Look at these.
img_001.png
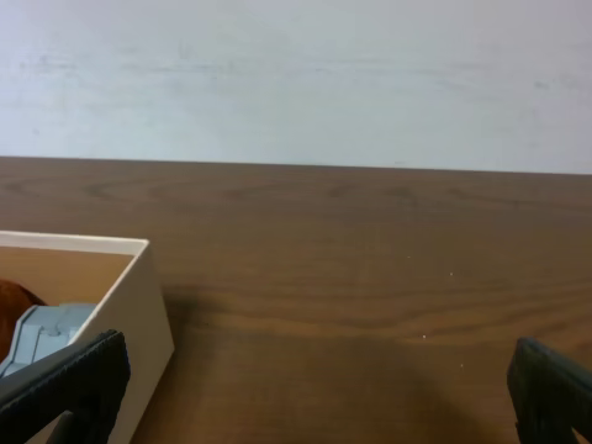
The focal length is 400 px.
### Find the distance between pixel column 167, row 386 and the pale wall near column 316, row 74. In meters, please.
0.420

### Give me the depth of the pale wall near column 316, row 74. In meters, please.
0.537

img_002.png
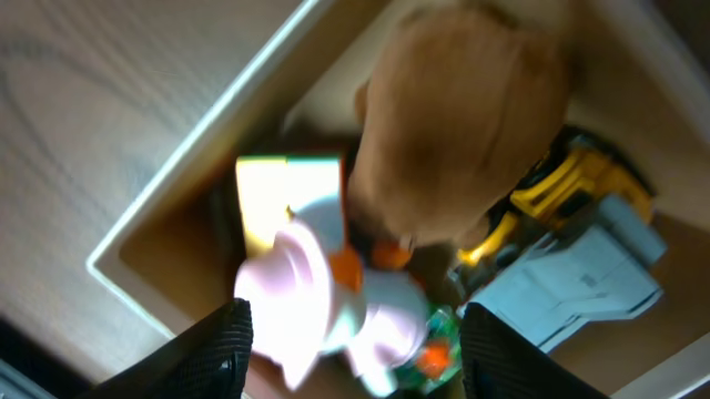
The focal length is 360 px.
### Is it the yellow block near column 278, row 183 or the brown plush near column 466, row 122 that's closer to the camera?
brown plush

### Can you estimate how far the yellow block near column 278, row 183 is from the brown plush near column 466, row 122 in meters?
0.089

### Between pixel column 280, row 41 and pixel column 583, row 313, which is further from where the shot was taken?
pixel column 583, row 313

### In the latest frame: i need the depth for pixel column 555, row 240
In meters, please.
0.155

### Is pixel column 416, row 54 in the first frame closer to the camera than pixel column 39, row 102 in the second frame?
no

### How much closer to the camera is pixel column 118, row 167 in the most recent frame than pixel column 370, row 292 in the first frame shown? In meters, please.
0.142

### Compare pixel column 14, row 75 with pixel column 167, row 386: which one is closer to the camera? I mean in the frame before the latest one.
pixel column 167, row 386

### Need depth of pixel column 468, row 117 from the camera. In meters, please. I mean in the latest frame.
0.126

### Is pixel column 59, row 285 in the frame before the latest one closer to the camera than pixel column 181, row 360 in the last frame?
no

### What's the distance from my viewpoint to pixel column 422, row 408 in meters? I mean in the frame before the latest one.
0.267

